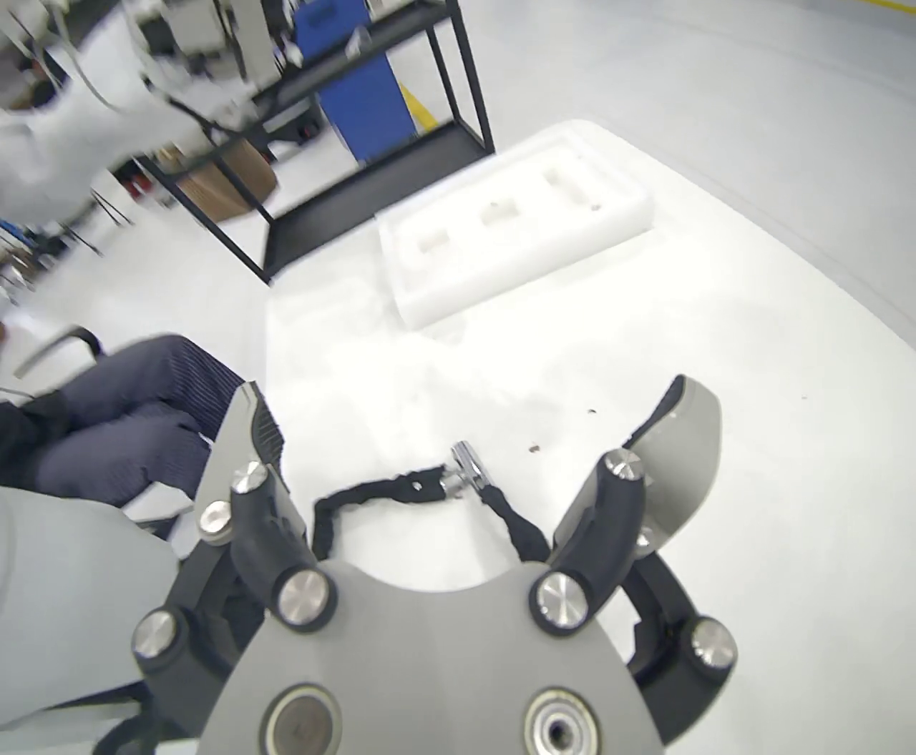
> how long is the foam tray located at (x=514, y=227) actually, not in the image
About 12.0 inches.
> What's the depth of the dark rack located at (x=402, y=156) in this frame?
About 42.5 inches.
